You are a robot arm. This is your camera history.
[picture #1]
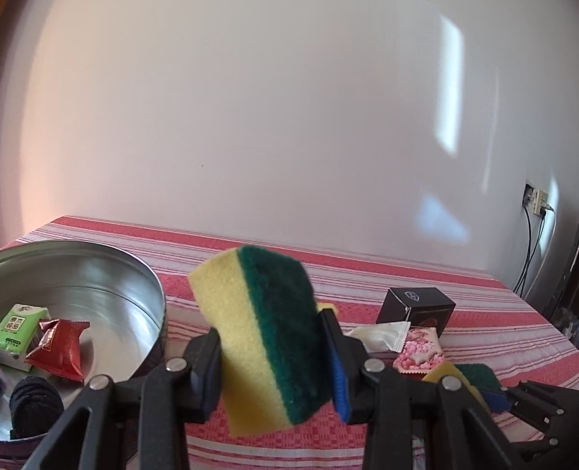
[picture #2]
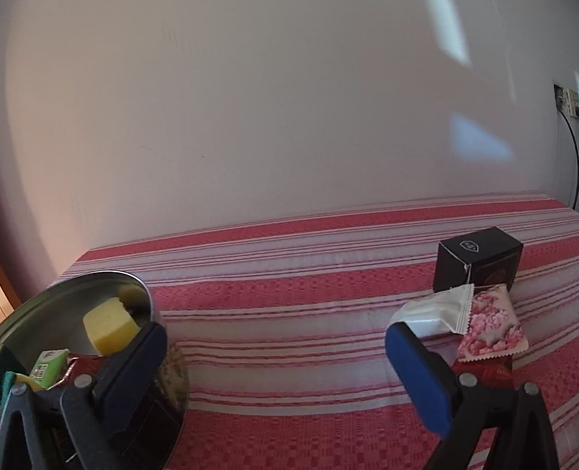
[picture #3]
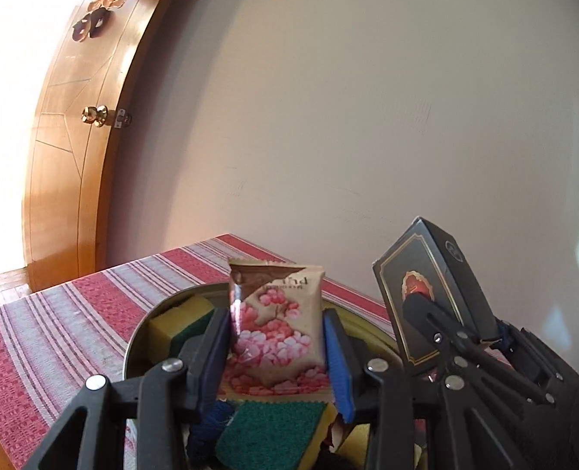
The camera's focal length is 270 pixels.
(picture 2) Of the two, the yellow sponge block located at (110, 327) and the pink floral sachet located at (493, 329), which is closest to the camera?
The pink floral sachet
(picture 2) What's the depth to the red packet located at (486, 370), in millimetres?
115 mm
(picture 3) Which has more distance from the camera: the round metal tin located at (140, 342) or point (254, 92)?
Point (254, 92)
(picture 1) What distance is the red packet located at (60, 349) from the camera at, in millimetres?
137 mm
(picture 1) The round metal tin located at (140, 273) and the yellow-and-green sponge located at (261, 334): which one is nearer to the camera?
The yellow-and-green sponge
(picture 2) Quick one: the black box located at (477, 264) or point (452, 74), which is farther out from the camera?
Point (452, 74)
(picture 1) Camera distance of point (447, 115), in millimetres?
490 mm
